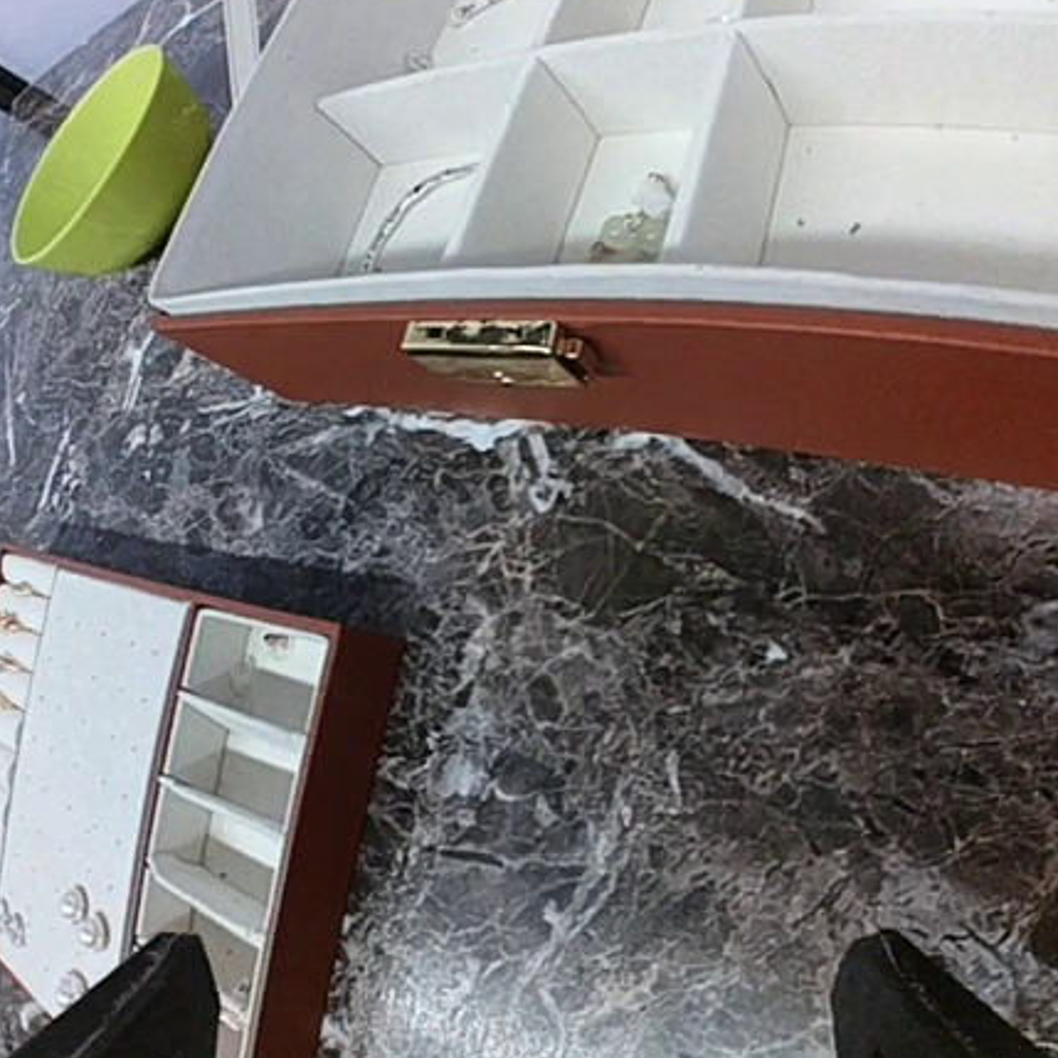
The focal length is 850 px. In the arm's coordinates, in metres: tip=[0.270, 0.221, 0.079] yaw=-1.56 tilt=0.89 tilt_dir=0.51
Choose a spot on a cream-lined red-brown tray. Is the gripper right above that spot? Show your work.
Cream-lined red-brown tray: pixel (168, 748)
Spot straight below the gripper: (712, 918)
Offset right in the picture ≈ -0.145 m
Offset up in the picture ≈ 0.036 m
Picture right, in the arm's axes = (cos(yaw), sin(yaw)) = (cos(-1.56), sin(-1.56)) = (0.011, -1.000)
Picture up, in the arm's axes = (-sin(yaw), cos(yaw)) = (1.000, 0.011)
Move = offset right * picture right + offset up * picture up = -0.145 * (0.011, -1.000) + 0.036 * (1.000, 0.011) = (0.034, 0.145) m
Goal = tip + move = (0.270, 0.221) + (0.034, 0.145) = (0.304, 0.366) m
Distance to move = sqrt(0.034^2 + 0.145^2) = 0.149 m
Lined up (within 0.02 m)? 0.149 >= 0.02, so no
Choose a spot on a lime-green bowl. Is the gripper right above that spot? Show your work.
Lime-green bowl: pixel (119, 164)
Spot straight below the gripper: (712, 918)
Offset right in the picture ≈ -0.192 m
Offset up in the picture ≈ 0.250 m
Picture right, in the arm's axes = (cos(yaw), sin(yaw)) = (cos(-1.56), sin(-1.56)) = (0.011, -1.000)
Picture up, in the arm's axes = (-sin(yaw), cos(yaw)) = (1.000, 0.011)
Move = offset right * picture right + offset up * picture up = -0.192 * (0.011, -1.000) + 0.250 * (1.000, 0.011) = (0.248, 0.195) m
Goal = tip + move = (0.270, 0.221) + (0.248, 0.195) = (0.518, 0.416) m
Distance to move = sqrt(0.248^2 + 0.195^2) = 0.315 m
Lined up (within 0.02 m)? 0.315 >= 0.02, so no
